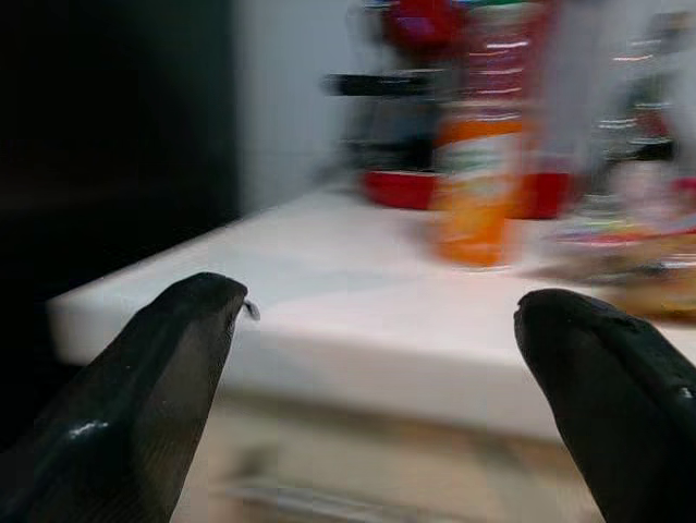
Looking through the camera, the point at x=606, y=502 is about 7 centimetres away.
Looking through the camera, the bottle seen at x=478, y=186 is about 27 centimetres away.
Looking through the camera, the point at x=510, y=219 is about 27 centimetres away.
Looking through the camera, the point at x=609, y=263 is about 24 centimetres away.
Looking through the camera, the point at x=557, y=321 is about 9 centimetres away.
